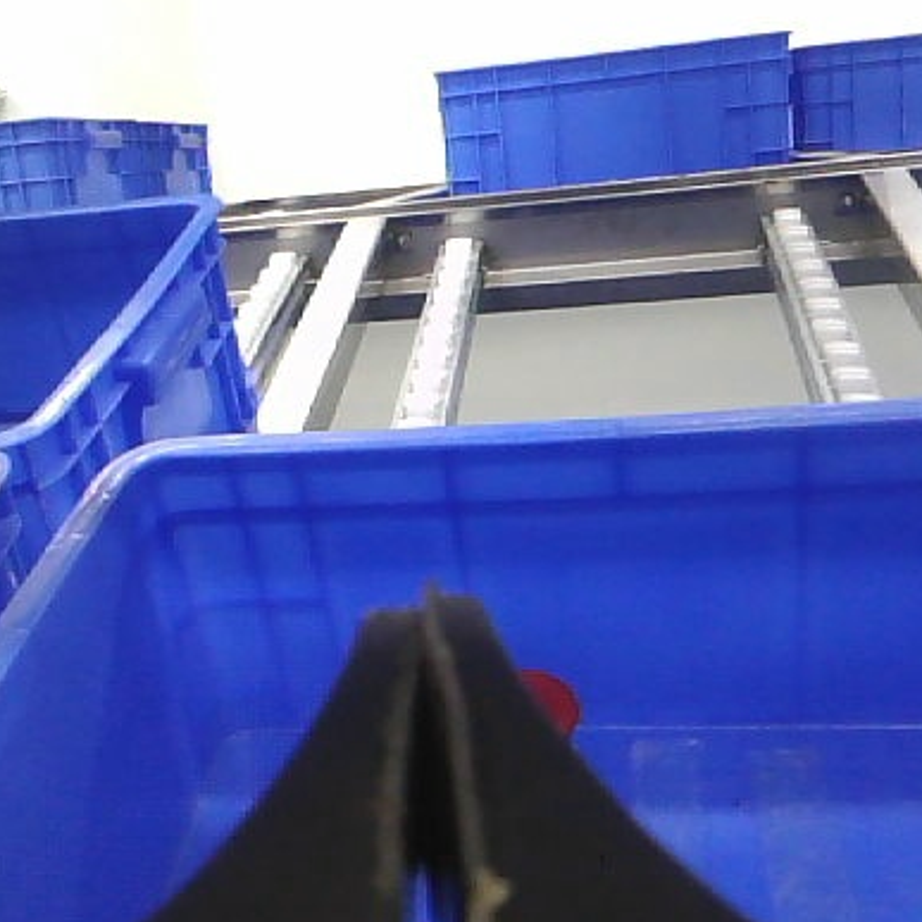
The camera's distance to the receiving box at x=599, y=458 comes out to 46.9 centimeters.
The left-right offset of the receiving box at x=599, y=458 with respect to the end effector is 7.4 centimeters to the right.
